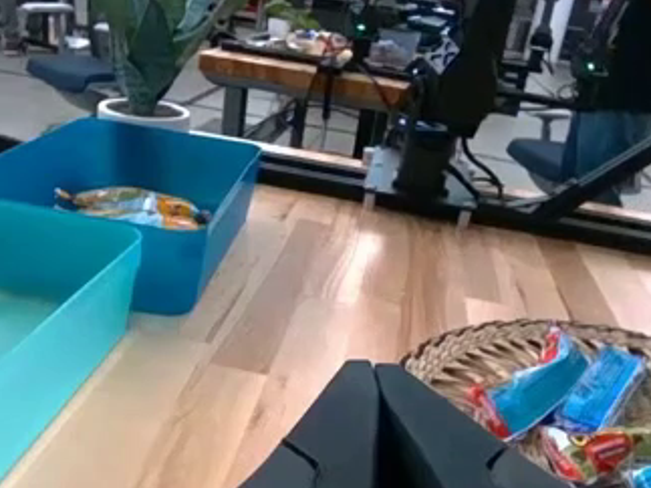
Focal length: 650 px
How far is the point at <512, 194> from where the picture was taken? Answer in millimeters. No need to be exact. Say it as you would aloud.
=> Eight hundred twelve millimetres.
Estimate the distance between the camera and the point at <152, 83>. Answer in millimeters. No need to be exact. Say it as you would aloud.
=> Six hundred eighty-seven millimetres.
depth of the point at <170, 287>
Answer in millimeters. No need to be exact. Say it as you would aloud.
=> Four hundred forty-nine millimetres.
